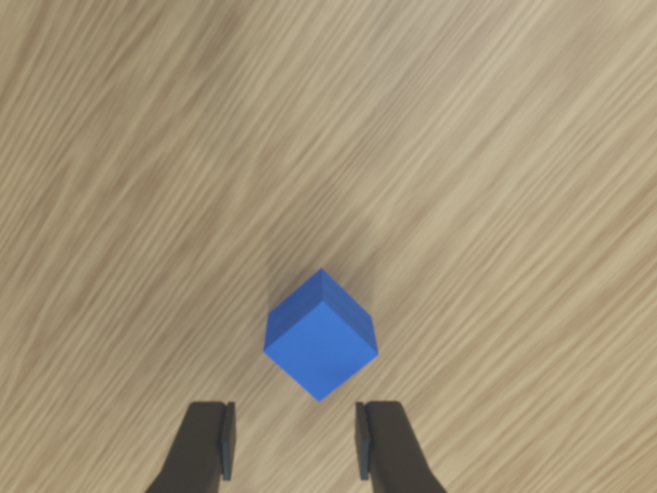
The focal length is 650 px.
distance the spot at column 2, row 222 and the block seen at column 320, row 336
Answer in meters. 0.093
Using depth, how far is the spot at column 430, row 92 from the spot at column 465, row 215? Answer in meters. 0.035
Quick sanity check: the block seen at column 320, row 336 more than 0.1 meters out from the camera? Yes
Please tell me the depth of the spot at column 430, row 92 as seen from the camera. Answer in meters. 0.165
Which is farther away in this picture, the spot at column 266, row 7 or the spot at column 236, row 487? spot at column 236, row 487
Say the depth of the spot at column 465, row 215. Answer in meters. 0.177
In this picture, how far from the camera is the spot at column 2, row 222? Answer in meters. 0.174
How far away does the spot at column 324, row 247 sit from the point where this was shot? Answer in meters. 0.180
